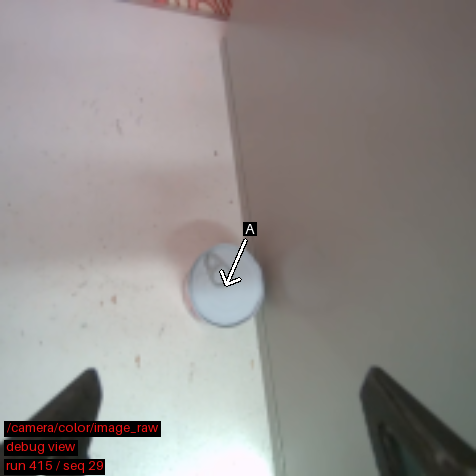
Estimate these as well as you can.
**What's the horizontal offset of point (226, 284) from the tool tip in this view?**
left: 1 millimetre

